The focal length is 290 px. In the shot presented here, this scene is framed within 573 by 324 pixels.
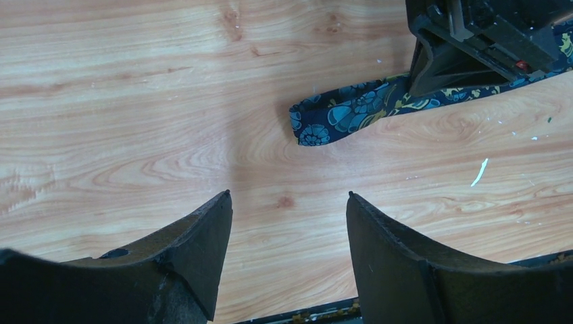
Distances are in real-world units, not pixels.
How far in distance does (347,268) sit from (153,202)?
0.661 ft

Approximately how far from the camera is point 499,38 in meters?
0.143

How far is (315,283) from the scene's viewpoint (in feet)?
0.982

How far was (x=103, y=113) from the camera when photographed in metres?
0.251

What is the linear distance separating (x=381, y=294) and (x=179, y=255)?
0.207 feet

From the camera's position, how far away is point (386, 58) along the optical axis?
0.913 feet

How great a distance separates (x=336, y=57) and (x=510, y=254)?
0.960 feet

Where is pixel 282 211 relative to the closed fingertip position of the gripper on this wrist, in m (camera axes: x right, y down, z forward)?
(-0.008, 0.028, 0.135)

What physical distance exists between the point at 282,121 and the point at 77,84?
0.178 m

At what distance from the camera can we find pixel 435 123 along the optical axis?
0.965 ft

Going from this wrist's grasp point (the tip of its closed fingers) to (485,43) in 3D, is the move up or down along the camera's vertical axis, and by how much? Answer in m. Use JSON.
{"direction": "up", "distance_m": 0.083}

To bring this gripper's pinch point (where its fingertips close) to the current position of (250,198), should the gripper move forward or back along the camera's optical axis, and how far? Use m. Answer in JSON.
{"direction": "forward", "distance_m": 0.129}

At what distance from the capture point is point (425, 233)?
30.9 cm

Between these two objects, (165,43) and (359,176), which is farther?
(359,176)

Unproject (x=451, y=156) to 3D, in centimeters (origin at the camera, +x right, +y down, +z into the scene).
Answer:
(16.5, -0.8, 30.1)

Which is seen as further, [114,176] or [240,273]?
[240,273]

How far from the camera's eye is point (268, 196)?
281 millimetres

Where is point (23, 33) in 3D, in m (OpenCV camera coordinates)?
(-0.218, -0.107, 0.235)

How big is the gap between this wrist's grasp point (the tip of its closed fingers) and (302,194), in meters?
0.136

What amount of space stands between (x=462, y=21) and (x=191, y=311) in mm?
161

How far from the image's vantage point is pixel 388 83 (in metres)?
0.262

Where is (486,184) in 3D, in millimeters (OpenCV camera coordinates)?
(209, 21, 311)

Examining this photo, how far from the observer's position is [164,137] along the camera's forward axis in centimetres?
26.1

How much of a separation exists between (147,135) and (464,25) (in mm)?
245

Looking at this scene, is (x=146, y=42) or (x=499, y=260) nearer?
(x=146, y=42)
